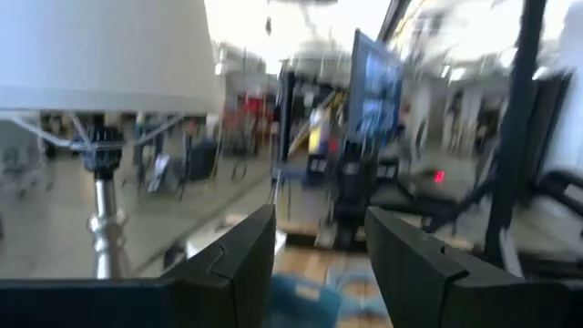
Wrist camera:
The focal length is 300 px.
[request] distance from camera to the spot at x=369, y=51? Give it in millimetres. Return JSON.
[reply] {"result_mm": 1132}
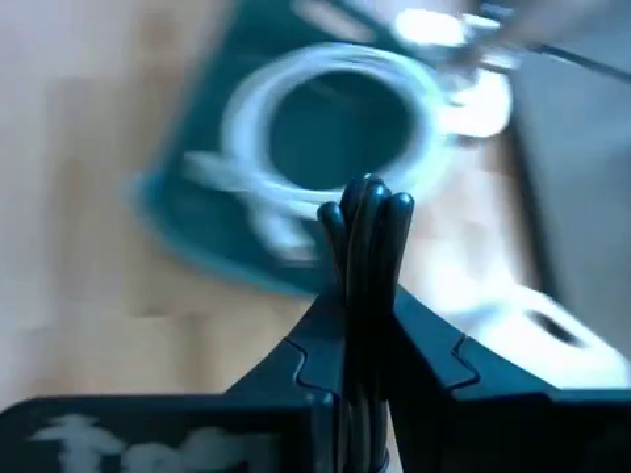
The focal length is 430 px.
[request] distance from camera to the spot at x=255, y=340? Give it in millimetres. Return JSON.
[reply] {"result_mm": 284}
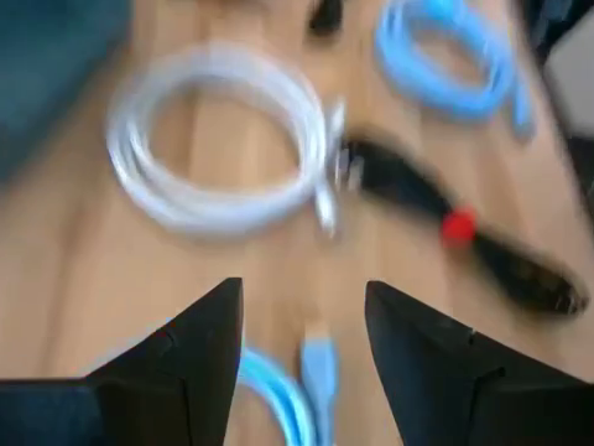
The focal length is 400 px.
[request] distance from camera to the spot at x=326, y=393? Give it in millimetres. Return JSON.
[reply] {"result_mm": 210}
